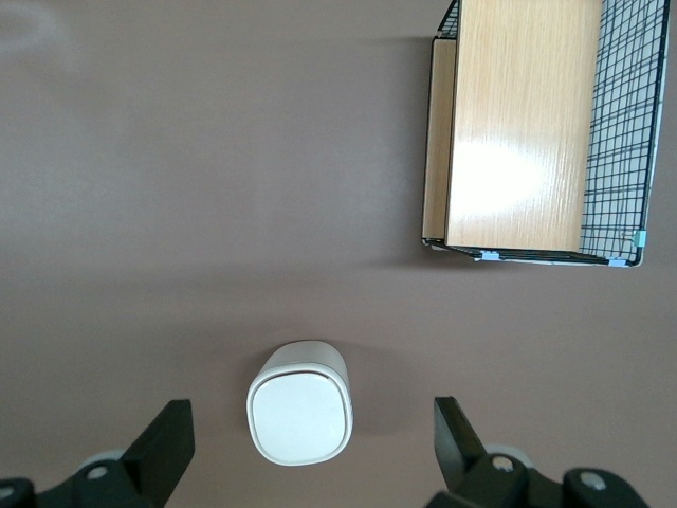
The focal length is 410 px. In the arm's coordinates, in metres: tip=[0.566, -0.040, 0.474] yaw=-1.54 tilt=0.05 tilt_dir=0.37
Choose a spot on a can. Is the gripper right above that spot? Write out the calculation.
Can: pixel (300, 402)
Going straight down, the gripper lands at: (344, 263)
Error right in the picture: about -0.056 m
Error up in the picture: about -0.162 m
Picture right, in the arm's axes = (cos(yaw), sin(yaw)) = (cos(-1.54), sin(-1.54)) = (0.031, -1.000)
Picture up, in the arm's axes = (-sin(yaw), cos(yaw)) = (1.000, 0.031)
Move = error right * picture right + error up * picture up = -0.056 * (0.031, -1.000) + (-0.162) * (1.000, 0.031) = (-0.164, 0.051) m
New position = tip + move = (0.566, -0.040) + (-0.164, 0.051) = (0.402, 0.011) m
Length of the move = sqrt((-0.164)^2 + 0.051^2) = 0.172 m
Lined up (within 0.02 m)? 0.172 >= 0.02, so no
